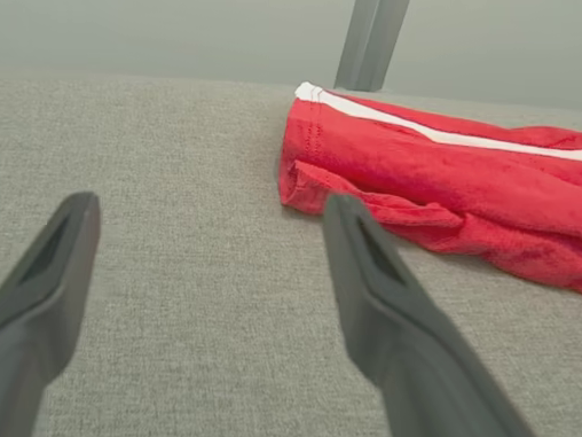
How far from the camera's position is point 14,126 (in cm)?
32.4

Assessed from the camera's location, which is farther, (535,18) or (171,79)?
(535,18)

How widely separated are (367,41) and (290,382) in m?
0.649

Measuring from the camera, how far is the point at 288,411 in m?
0.214

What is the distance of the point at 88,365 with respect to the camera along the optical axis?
0.207 meters

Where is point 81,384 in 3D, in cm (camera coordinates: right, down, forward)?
(-7.7, 6.2, 20.0)

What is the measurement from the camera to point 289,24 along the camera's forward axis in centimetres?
73.8

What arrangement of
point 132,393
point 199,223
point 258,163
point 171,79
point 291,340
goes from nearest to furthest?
point 132,393 → point 291,340 → point 199,223 → point 258,163 → point 171,79

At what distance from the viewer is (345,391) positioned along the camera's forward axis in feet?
0.742

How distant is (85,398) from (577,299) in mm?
236

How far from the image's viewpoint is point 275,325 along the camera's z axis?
0.243 meters

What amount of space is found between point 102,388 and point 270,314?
0.078m

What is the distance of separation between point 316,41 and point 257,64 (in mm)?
86

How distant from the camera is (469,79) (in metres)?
0.854

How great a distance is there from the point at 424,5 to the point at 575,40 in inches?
9.56

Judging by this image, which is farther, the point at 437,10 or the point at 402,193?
the point at 437,10

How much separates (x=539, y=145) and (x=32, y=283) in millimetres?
347

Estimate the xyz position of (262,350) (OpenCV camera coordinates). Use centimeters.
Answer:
(-1.2, 5.3, 23.1)

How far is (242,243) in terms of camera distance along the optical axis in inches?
10.88

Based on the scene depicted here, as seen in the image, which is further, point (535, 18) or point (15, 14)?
point (535, 18)

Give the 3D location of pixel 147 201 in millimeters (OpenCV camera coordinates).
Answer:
(-75, -9, 287)

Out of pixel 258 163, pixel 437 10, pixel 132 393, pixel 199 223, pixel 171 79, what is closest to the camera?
pixel 132 393

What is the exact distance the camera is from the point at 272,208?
0.304 meters
